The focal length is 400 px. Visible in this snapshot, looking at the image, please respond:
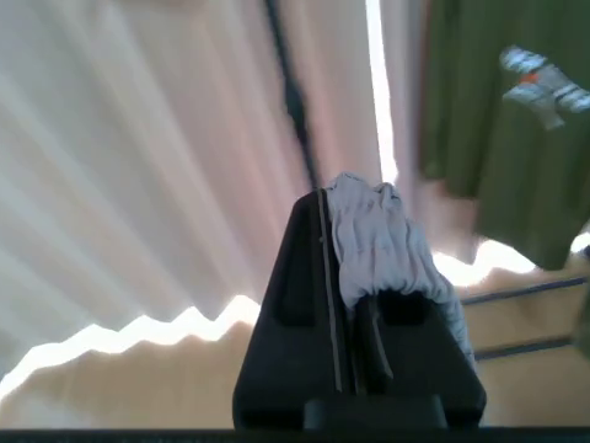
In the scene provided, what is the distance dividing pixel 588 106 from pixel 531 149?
10.6 cm

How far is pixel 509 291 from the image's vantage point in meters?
1.12

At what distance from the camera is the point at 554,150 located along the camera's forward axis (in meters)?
0.56

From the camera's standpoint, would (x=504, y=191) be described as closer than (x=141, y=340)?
Yes

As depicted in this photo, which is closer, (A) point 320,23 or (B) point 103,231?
(A) point 320,23

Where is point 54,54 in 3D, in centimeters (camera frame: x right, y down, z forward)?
(-35.2, -24.5, 59.1)

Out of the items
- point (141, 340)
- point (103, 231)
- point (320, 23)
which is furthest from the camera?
point (141, 340)

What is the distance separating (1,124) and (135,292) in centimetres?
53.6

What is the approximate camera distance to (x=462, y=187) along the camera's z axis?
27.82 inches

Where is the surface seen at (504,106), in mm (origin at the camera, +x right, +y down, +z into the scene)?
(314, -172, 587)

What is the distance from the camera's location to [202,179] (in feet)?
2.62

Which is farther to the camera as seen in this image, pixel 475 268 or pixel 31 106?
pixel 475 268

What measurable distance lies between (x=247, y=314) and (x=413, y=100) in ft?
2.63

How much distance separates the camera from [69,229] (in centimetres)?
87.7

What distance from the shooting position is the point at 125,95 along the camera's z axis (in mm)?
645

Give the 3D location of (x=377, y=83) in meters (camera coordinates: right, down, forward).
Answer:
(0.138, -0.230, 0.659)

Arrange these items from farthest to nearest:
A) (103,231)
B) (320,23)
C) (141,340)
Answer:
1. (141,340)
2. (103,231)
3. (320,23)

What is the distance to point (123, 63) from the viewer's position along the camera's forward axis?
0.61m

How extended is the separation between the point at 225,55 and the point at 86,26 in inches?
7.61

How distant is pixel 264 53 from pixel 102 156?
358 millimetres

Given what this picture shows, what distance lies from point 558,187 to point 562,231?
87 millimetres

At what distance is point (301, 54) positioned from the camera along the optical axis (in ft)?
2.06

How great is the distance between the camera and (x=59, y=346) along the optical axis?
4.187 feet
